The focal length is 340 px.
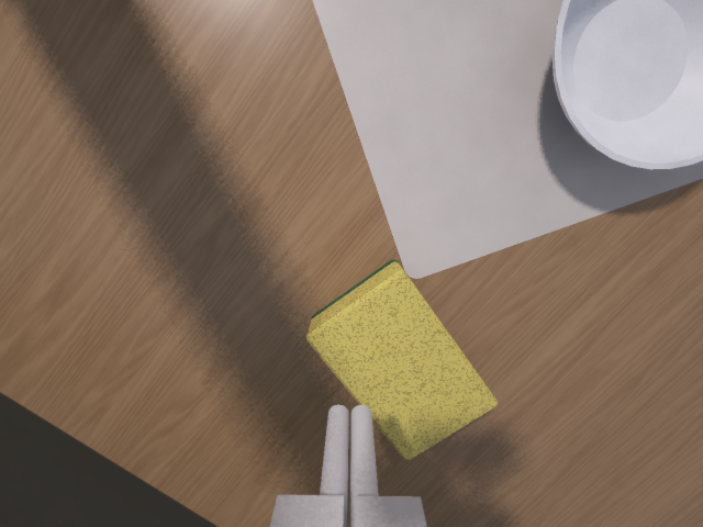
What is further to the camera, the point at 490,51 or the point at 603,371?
the point at 603,371

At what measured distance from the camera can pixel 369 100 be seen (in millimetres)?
193

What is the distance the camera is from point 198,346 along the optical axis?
0.733ft

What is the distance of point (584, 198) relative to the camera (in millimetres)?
207

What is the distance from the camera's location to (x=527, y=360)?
23.0cm

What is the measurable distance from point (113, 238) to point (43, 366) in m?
0.10

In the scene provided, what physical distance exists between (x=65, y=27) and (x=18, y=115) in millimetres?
56

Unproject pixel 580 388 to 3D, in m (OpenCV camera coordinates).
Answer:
(0.158, 0.086, 0.235)

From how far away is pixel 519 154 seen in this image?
0.20m

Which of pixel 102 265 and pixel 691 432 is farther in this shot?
pixel 691 432

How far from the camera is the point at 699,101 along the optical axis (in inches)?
7.27

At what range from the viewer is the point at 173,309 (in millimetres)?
218

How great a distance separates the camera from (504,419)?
0.24m

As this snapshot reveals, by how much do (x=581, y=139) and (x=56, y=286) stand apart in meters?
0.33

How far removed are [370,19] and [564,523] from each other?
372 millimetres

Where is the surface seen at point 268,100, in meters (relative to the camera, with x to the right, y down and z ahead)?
(-0.047, -0.092, 0.192)

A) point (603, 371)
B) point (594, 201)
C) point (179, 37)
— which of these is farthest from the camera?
point (603, 371)
